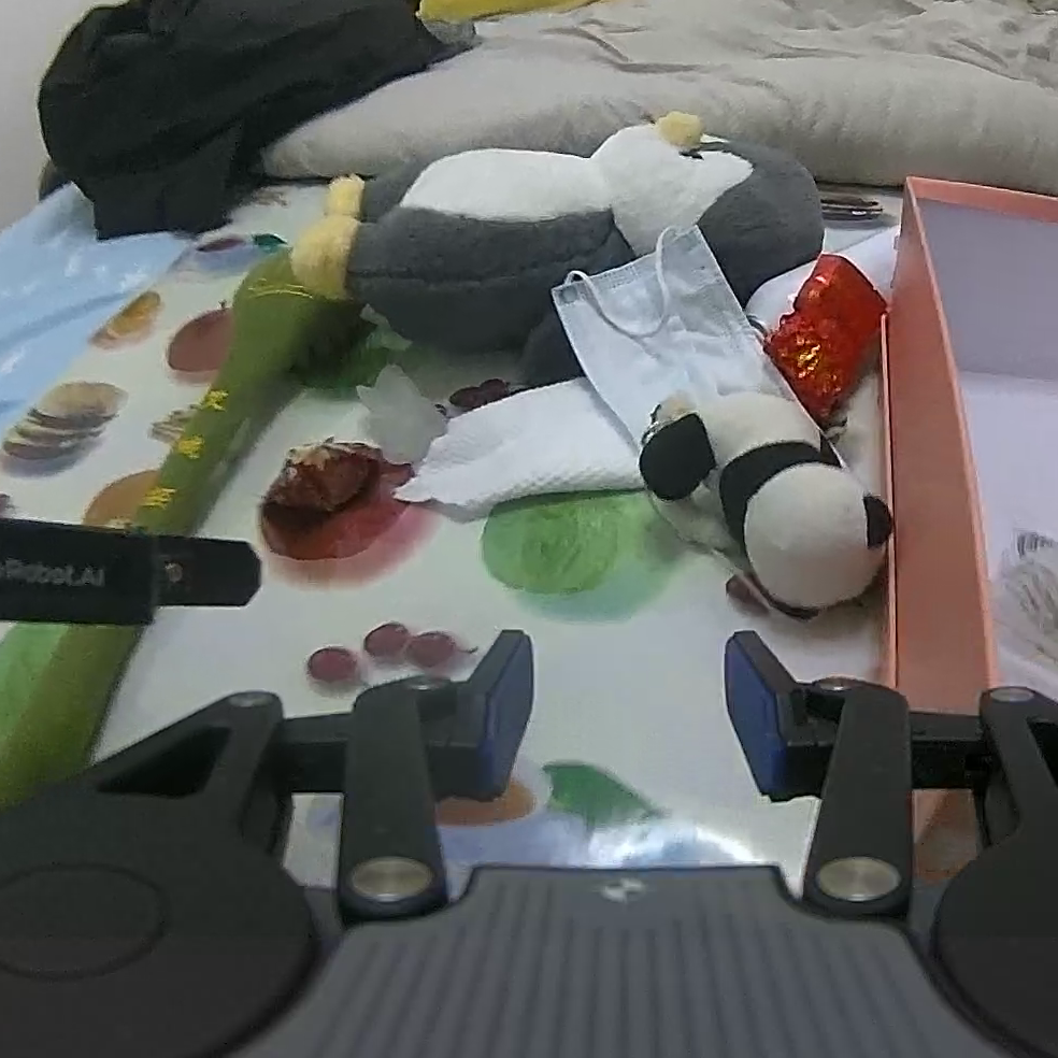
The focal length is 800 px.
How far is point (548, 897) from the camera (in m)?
0.054
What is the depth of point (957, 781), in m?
0.086
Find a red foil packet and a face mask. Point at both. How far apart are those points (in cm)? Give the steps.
Red foil packet: pixel (826, 339), depth ≈ 42.0 cm
Face mask: pixel (658, 329), depth ≈ 43.2 cm
Difference in the image plane ≈ 9.1 cm
Depth difference = 43.2 - 42.0 = 1.2 cm
Straight-line distance = sqrt(difference in the image plane^2 + depth difference^2) = sqrt(9.1^2 + 1.2^2) = 9.2 cm
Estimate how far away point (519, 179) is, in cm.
44.5
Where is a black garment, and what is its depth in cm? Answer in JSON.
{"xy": [162, 91], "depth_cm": 65.7}
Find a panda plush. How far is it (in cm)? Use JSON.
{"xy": [742, 460], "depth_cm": 32.1}
